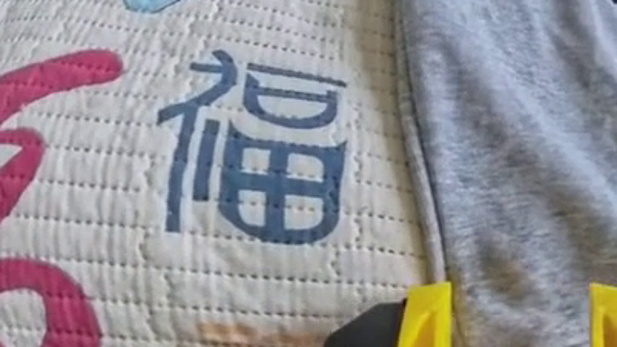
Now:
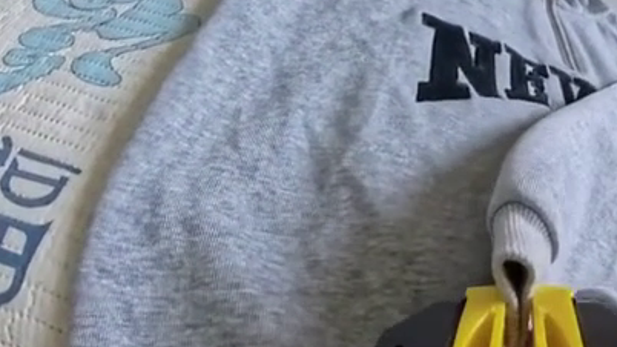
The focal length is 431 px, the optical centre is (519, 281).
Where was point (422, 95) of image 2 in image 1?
out of view
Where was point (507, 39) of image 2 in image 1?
out of view
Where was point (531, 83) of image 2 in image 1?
out of view
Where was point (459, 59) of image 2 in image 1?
out of view
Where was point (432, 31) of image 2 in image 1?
out of view
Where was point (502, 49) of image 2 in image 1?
out of view
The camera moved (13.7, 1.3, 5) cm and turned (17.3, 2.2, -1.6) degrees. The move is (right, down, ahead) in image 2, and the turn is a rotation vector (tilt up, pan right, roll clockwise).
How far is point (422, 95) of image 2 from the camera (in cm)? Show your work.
Same point in image 1: out of view, so can't triangulate
Depth: about 28.5 cm
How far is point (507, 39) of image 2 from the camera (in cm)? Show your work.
Same point in image 1: out of view, so can't triangulate
Depth: about 39.4 cm
